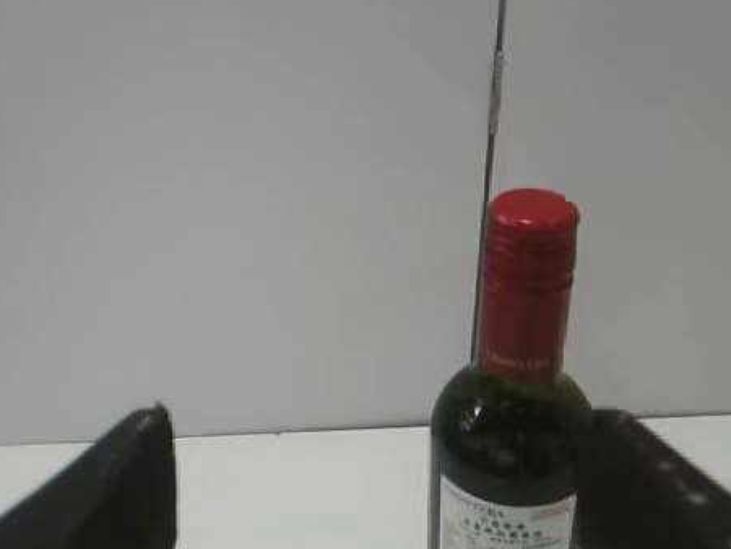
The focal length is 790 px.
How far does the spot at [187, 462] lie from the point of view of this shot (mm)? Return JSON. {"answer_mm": 441}
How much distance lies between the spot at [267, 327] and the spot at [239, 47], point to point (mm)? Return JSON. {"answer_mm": 154}
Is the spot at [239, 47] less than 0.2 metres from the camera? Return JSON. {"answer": false}
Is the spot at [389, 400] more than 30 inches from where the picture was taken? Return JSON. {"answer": false}
